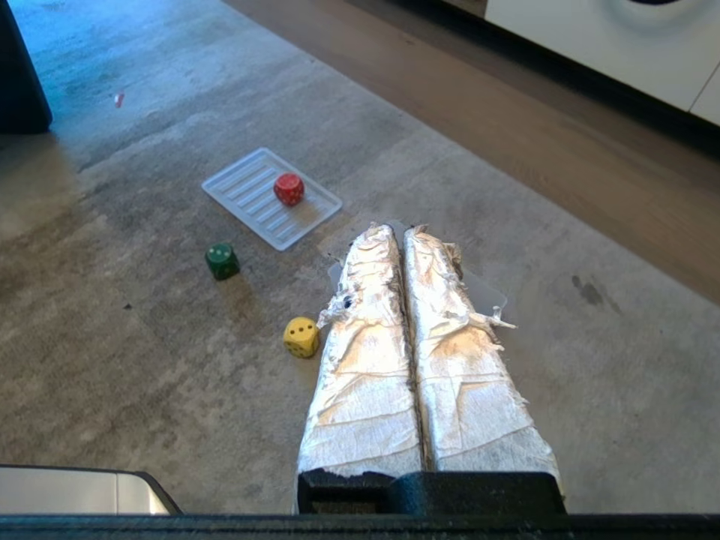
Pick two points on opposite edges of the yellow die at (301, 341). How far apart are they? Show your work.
True size ≈ 6.6 cm
Edges: (301, 317), (301, 357)
Apparent size = 357 − 317 = 40 px
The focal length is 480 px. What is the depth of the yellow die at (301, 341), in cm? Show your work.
Distance = focal length × true size ÷ apparent size = 480 × 6.6 ÷ 40 = 79.2 cm
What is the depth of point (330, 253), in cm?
95.9
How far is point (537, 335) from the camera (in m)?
0.854
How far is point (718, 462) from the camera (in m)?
0.733
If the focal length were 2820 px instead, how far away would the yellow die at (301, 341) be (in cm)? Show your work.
Distance = focal length × true size ÷ apparent size = 2820 × 6.6 ÷ 40 = 465.3 cm
